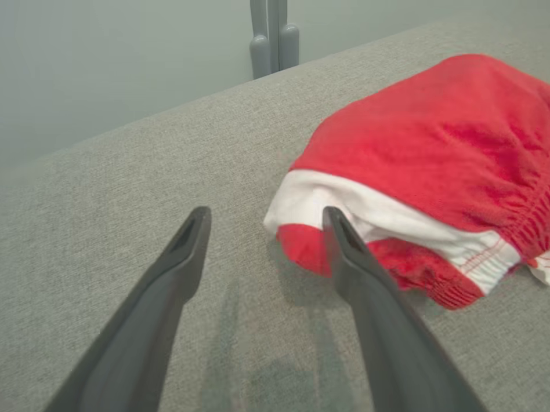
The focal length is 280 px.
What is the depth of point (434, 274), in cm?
12.8
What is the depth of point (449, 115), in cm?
11.9
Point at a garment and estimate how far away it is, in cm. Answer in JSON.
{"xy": [459, 161], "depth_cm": 11.5}
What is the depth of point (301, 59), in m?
0.652
